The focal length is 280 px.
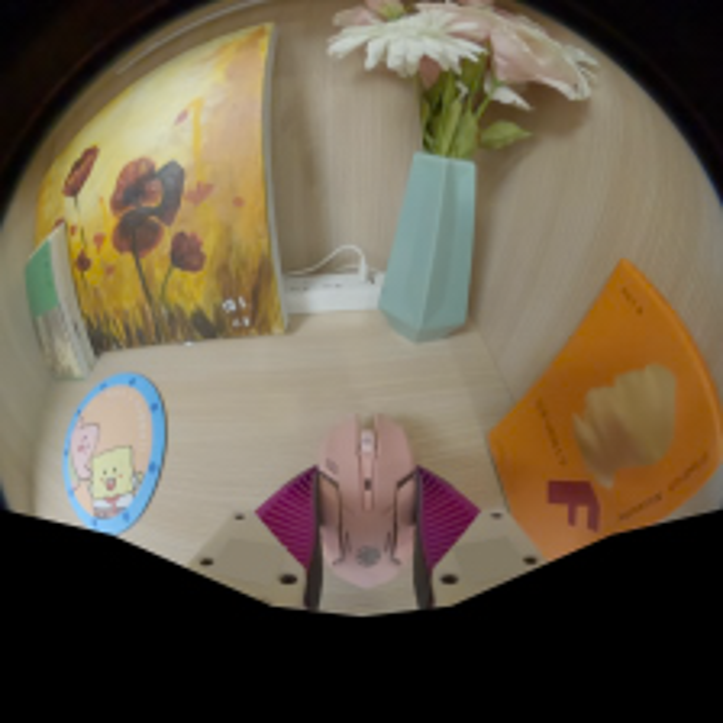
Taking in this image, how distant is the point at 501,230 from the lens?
24.8 cm

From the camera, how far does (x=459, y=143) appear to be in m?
0.161

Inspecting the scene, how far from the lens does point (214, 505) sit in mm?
188

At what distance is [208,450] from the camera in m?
0.221

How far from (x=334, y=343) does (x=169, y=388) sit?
20.0 cm

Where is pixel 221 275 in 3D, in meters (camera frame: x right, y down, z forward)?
(-0.146, -0.088, 0.258)

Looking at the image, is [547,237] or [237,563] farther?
[547,237]

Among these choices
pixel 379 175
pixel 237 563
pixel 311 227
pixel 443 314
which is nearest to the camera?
pixel 237 563

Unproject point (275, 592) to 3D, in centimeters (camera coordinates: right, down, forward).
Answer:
(-2.4, 6.6, 5.6)

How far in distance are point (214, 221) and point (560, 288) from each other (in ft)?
1.039

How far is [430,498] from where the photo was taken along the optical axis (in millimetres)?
117

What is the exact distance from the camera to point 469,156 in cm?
17.0

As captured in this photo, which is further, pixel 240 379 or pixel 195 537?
pixel 240 379

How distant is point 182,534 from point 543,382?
0.306 m

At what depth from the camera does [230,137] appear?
0.566 feet

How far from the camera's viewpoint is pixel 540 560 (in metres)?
0.059

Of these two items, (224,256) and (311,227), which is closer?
(224,256)

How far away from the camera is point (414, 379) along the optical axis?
11.14 inches

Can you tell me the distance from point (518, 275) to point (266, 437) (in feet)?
0.928

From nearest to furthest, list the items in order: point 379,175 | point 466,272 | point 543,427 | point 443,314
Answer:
point 543,427
point 466,272
point 443,314
point 379,175

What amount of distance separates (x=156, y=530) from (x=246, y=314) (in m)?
0.246

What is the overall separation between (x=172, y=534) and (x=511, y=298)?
391 millimetres

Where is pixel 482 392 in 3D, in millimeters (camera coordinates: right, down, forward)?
(124, 33, 272)
